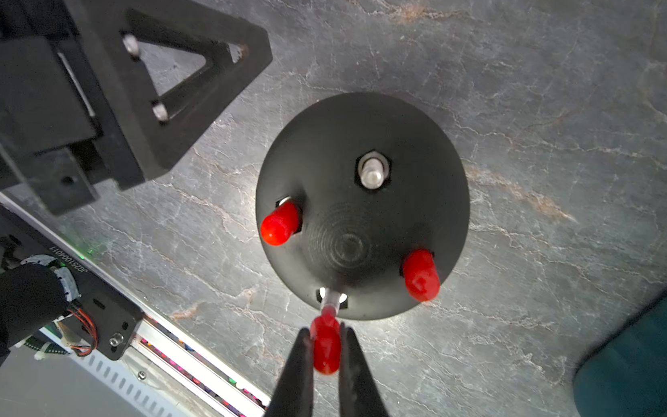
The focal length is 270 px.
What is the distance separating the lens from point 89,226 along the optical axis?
27.0cm

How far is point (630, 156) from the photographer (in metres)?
0.193

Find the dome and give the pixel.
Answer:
[395, 216]

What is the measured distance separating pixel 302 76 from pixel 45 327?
404 millimetres

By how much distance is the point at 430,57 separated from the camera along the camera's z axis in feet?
0.628

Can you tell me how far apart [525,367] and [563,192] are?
0.465 feet

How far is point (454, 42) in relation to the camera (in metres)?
0.187

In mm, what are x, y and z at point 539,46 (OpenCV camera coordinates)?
(138, -102, 182)

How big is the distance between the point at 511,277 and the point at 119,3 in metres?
0.279

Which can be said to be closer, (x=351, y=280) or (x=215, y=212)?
(x=351, y=280)

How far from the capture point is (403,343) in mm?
254

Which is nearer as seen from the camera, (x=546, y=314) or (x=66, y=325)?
(x=546, y=314)

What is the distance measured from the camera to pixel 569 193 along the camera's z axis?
0.668ft

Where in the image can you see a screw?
(331,303)

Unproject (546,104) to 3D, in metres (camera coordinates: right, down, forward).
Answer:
(0.147, -0.068, 0.190)

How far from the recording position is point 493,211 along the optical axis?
0.702 ft

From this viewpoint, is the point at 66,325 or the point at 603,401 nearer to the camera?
the point at 603,401

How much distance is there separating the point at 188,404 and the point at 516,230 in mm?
371

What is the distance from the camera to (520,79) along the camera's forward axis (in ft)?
0.618
